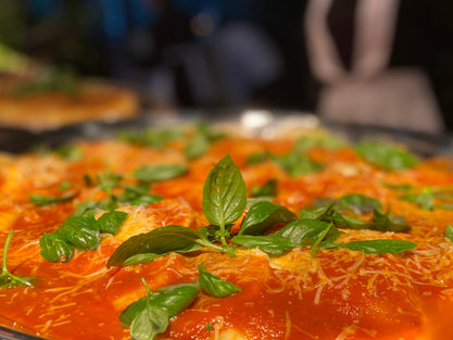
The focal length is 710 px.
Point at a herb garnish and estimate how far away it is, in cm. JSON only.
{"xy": [259, 225], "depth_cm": 38.0}
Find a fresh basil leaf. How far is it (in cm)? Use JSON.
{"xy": [158, 243], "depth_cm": 35.6}
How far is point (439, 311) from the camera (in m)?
0.35
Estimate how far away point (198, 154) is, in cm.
55.8
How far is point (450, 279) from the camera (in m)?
0.36
